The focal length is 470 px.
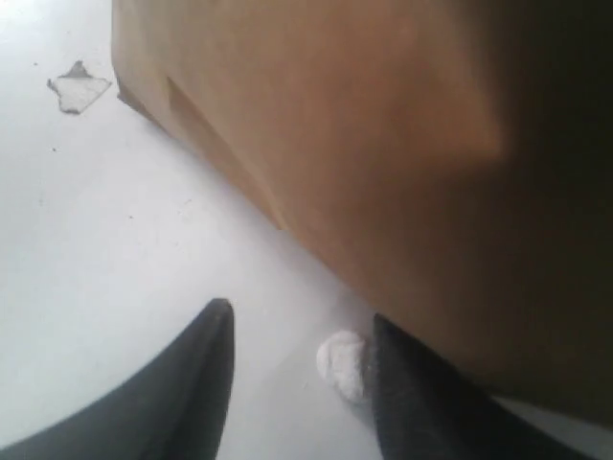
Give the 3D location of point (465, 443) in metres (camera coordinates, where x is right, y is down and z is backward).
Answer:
(0.021, 0.031, -0.064)

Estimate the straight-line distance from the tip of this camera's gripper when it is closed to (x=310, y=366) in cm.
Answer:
3.2

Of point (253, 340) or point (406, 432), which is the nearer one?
point (406, 432)

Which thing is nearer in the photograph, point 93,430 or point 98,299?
point 93,430

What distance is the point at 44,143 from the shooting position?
0.178 metres

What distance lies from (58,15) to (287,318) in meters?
0.159

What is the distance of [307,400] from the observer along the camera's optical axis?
0.144 metres

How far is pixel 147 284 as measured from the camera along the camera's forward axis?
0.521 ft

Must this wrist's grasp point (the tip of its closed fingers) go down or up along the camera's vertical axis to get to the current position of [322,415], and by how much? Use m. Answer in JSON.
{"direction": "down", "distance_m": 0.030}

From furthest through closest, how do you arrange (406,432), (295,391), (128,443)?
1. (295,391)
2. (406,432)
3. (128,443)

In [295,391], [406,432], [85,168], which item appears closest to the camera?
[406,432]

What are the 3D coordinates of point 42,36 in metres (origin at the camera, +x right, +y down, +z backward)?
(-0.108, -0.071, -0.196)

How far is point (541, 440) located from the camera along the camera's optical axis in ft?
0.217

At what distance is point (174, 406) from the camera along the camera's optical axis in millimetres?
70

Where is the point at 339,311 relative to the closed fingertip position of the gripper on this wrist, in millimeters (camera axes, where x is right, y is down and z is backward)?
(11, 1, -31)

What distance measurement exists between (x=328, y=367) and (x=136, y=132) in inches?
4.33

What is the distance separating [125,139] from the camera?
0.178m

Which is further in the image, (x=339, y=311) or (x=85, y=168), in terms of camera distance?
(x=85, y=168)

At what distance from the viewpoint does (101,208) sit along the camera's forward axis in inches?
6.63

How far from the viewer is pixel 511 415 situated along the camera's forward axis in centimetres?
7.4

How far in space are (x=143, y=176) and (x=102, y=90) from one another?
0.042 meters

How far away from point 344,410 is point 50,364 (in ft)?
0.308

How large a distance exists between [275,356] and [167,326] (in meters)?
0.037

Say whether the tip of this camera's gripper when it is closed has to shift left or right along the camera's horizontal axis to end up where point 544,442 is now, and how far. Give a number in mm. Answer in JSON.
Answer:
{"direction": "right", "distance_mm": 34}

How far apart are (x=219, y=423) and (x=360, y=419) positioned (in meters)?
0.055

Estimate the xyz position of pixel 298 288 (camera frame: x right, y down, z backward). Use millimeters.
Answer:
(-2, 26, -155)

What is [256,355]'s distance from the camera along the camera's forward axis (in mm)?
149
